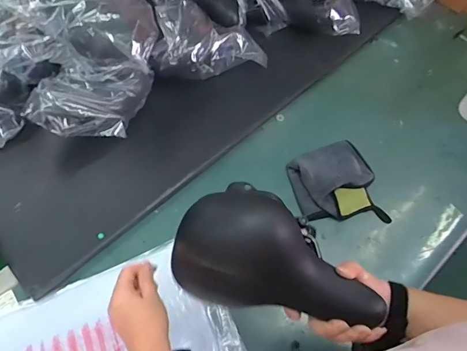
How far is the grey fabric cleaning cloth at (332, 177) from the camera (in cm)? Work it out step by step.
Endpoints: (287, 163), (391, 222)
Physical size ≈ 24.3 cm
Size in pixels = √((391 − 287)² + (222 − 163)²) = 120 px
Focal length ≈ 390 px
Depth = focal length × physical size / size in pixels = 390 × 24.3 / 120 = 79.0 cm
